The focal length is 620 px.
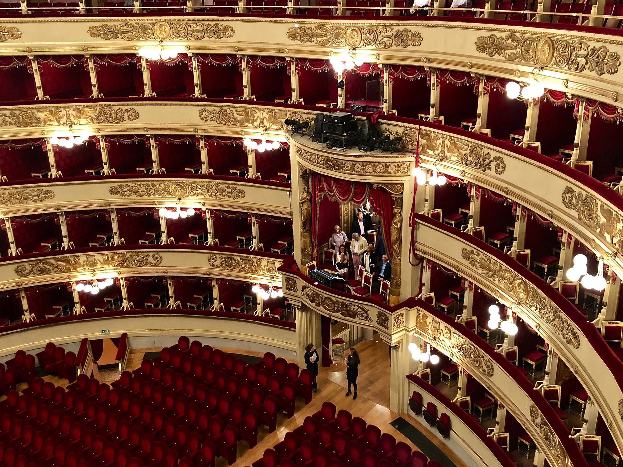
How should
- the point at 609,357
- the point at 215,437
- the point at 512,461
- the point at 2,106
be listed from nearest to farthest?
the point at 609,357 < the point at 512,461 < the point at 215,437 < the point at 2,106

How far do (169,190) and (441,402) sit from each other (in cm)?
1200

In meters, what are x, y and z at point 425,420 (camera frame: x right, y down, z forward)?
(3.45, 5.63, 18.54)

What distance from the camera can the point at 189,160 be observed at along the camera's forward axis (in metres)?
24.8

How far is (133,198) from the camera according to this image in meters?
22.7

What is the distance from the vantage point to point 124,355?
23.0 m

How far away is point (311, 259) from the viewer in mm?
20539

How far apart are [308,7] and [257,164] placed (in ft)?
20.8

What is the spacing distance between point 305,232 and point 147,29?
28.2 feet

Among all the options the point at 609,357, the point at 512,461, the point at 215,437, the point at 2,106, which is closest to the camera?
the point at 609,357

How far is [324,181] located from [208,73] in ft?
24.7

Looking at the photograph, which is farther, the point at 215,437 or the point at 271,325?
the point at 271,325

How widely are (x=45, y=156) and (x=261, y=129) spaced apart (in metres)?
9.16

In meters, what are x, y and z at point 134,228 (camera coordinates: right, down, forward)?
(-6.91, -0.21, 24.48)

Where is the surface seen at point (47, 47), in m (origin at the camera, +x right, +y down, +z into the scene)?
(-8.74, -6.16, 20.97)

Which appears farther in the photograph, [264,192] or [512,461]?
[264,192]

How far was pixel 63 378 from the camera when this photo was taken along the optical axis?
22.6 meters

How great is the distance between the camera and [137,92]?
24.5 meters

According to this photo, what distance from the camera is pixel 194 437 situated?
17634 mm

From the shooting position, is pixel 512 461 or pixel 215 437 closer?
pixel 512 461

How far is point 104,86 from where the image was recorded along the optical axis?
23711mm

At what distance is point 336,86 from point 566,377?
13.3 m

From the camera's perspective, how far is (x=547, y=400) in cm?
1331
